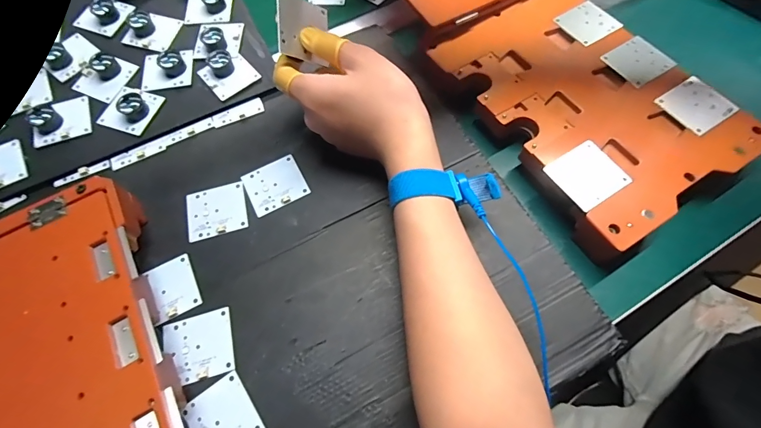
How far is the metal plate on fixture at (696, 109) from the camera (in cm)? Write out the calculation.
Opposite edges: (653, 101), (738, 110)
Actual span ~ 7.0 cm
Span in pixels = sqrt((738 - 653)**2 + (110 - 101)**2) = 85 px
Focal length ~ 360 px
Distance from the camera = focal length * actual span / span in pixels = 360 * 7.0 / 85 = 29.6 cm
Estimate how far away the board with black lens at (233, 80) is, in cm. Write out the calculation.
Opposite edges: (212, 52), (244, 89)
Actual span ~ 4.5 cm
Span in pixels = sqrt((244 - 212)**2 + (89 - 52)**2) = 49 px
Distance from the camera = focal length * actual span / span in pixels = 360 * 4.5 / 49 = 33.1 cm
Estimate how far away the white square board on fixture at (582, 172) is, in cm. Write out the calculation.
Opposite edges: (565, 152), (609, 197)
Actual span ~ 4.7 cm
Span in pixels = sqrt((609 - 565)**2 + (197 - 152)**2) = 63 px
Distance from the camera = focal length * actual span / span in pixels = 360 * 4.7 / 63 = 26.9 cm
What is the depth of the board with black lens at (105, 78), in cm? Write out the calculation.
Opposite edges: (71, 87), (139, 67)
Actual span ~ 6.7 cm
Span in pixels = sqrt((139 - 71)**2 + (87 - 67)**2) = 71 px
Distance from the camera = focal length * actual span / span in pixels = 360 * 6.7 / 71 = 34.0 cm
